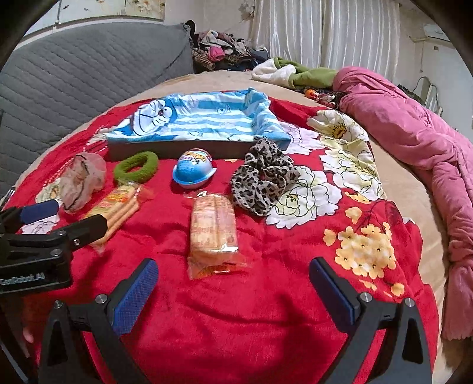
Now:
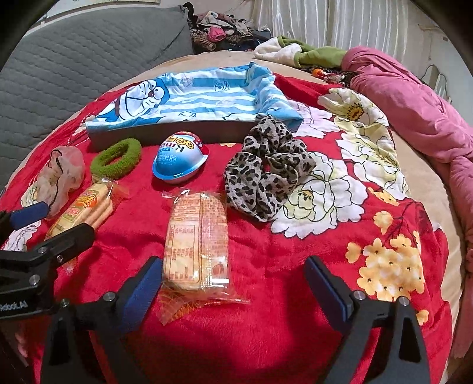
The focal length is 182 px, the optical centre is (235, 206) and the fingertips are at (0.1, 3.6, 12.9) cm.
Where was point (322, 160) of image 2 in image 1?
[305, 171]
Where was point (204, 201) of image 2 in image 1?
[217, 199]
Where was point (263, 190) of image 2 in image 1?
[260, 193]
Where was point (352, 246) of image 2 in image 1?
[328, 231]
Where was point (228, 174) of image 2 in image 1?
[234, 181]
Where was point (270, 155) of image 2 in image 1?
[265, 168]
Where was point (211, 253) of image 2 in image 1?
[225, 230]
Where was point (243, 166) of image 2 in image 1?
[245, 175]
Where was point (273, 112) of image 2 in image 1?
[268, 134]
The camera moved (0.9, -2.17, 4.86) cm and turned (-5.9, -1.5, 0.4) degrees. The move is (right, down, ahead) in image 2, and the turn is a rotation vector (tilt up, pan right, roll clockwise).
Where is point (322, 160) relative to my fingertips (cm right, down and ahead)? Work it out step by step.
In image 1: (305, 171)
Lens distortion: too large to triangulate
Depth by eye: about 17.2 cm
Right of the camera: about 9.2 cm
Down from the camera: about -4.9 cm
From the fingertips = (right, down, depth) - fingertips = (9.2, -4.9, 17.2) - (0.1, 3.6, 12.9) = (9.1, -8.5, 4.3) cm
Would closing now pinch that exact spot? no
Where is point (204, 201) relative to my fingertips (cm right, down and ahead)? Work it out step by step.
In image 1: (217, 199)
Lens distortion: small
Without the rotation = (217, 199) rotated by (5.9, 1.5, -0.4) degrees = (222, 180)
Parallax in y = 180 - 201 = -21 px
Pixels from centre = 180 - 206 = -26 px
Depth = (focal length * move down - pixels from centre * move ahead) / parallax = (182 * (-2.17) - (-26) * 4.86) / (-21) = (-394.94 - (-126.36)) / (-21) = -268.58 / (-21) = 12.8 cm
Right of the camera = (x - centre x) * depth / focal length = (204 - 235) * 12.8 / 182 = -2.2 cm
Down from the camera = (y - centre y) * depth / focal length = (201 - 206) * 12.8 / 182 = -0.4 cm
From the fingertips = (right, down, depth) - fingertips = (-2.2, -0.4, 12.8) - (0.1, 3.6, 12.9) = (-2.3, -4.0, -0.1) cm
Would closing now pinch that exact spot? no
